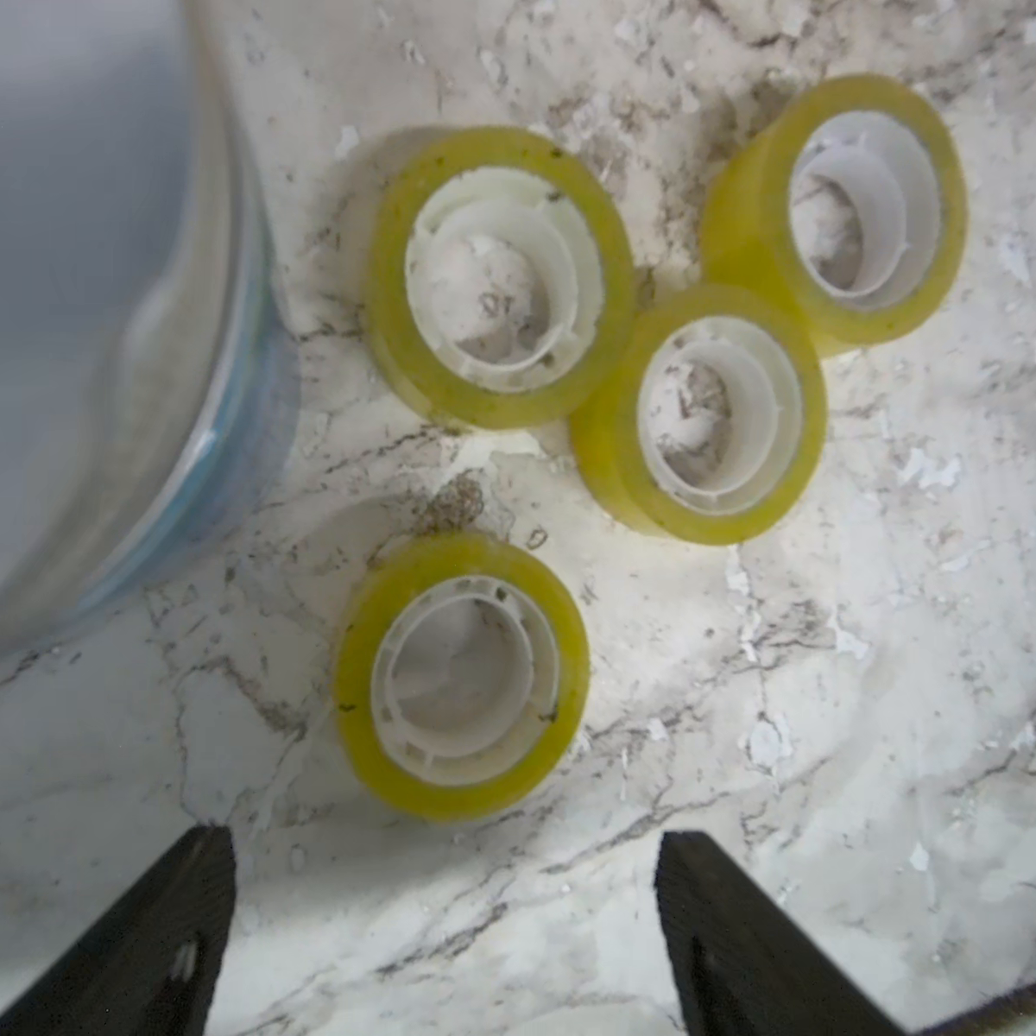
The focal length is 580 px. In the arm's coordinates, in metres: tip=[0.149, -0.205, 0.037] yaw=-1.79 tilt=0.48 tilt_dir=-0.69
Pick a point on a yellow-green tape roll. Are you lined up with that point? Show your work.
Yellow-green tape roll: at (462, 674)
Where the gripper would land: (430, 819)
Gap right in the image ≈ 0.011 m
Gap up in the image ≈ 0.020 m
Image right, in the arm's axes = (cos(yaw), sin(yaw)) = (cos(-1.79), sin(-1.79)) = (-0.217, -0.976)
Image up, in the arm's axes = (-sin(yaw), cos(yaw)) = (0.976, -0.217)
Move = gap right · image right + gap up · image up = 0.011 · (-0.217, -0.976) + 0.020 · (0.976, -0.217) = (0.017, -0.015) m
New position = tip + move = (0.149, -0.205) + (0.017, -0.015) = (0.166, -0.220) m
Distance to move = √(0.017² + (-0.015)²) = 0.023 m
Lined up (within 0.02 m)? 0.023 ≥ 0.02, so no
